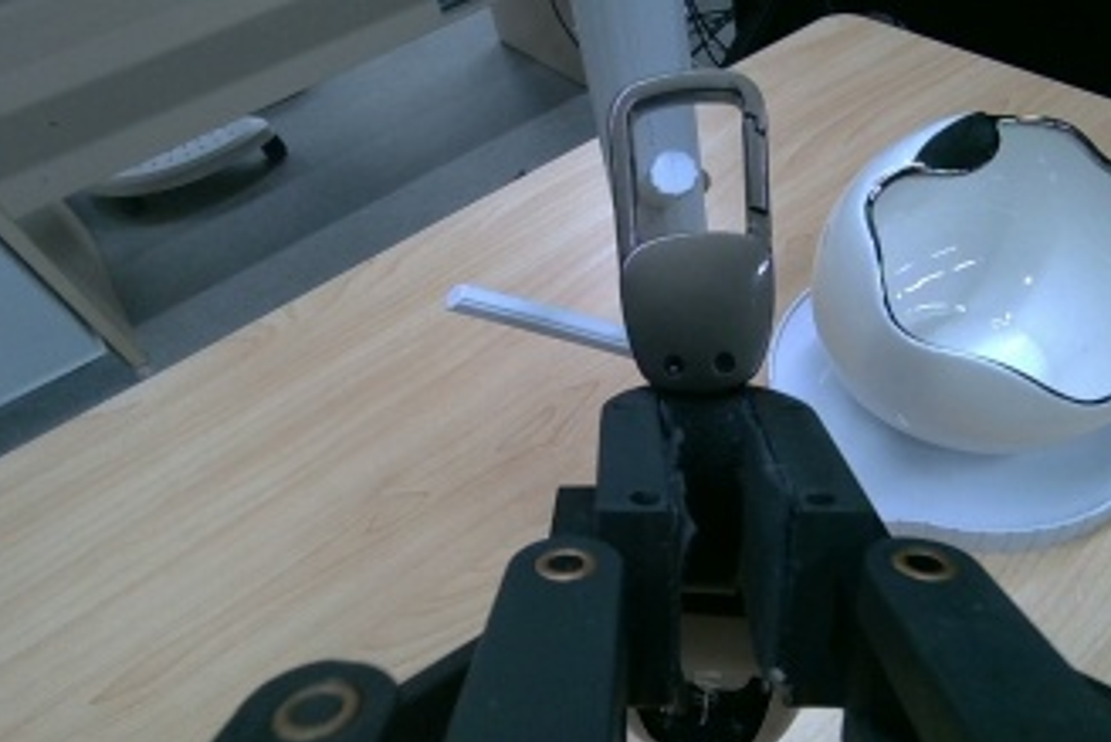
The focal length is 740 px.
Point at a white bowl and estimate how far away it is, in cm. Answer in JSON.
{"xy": [1004, 279], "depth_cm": 32.5}
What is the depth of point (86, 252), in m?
1.49
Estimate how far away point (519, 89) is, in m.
1.79
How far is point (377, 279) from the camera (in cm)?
45.0
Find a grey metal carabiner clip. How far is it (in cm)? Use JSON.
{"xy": [699, 279], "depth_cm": 10.1}
